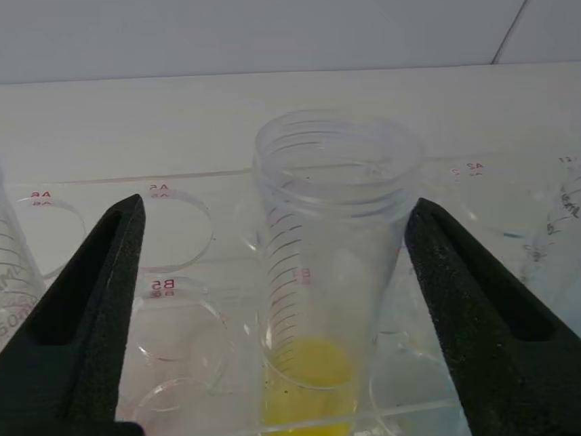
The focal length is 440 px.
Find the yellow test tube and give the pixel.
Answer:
(314, 283)

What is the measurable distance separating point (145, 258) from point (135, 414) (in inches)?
2.77

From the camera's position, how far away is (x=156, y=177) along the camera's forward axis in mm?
228

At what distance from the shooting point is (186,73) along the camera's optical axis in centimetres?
28.9

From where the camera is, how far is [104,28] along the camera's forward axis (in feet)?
0.835

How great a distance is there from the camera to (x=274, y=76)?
0.979 ft

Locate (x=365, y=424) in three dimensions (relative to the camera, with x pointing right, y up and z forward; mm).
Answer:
(27, -76, 164)

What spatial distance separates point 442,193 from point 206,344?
15.2 centimetres

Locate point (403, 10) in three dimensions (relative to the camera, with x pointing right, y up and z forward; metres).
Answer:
(0.069, 0.128, 0.282)

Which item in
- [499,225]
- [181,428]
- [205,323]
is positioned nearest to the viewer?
[181,428]

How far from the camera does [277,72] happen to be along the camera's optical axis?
11.85 inches

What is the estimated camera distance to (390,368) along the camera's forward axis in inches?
7.05

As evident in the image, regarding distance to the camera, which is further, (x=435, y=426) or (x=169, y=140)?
(x=169, y=140)

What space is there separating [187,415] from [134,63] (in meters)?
0.221

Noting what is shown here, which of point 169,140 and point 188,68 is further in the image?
point 188,68

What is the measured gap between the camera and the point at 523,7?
29.5 cm

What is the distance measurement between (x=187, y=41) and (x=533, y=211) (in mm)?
223

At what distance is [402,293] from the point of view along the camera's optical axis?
7.95 inches
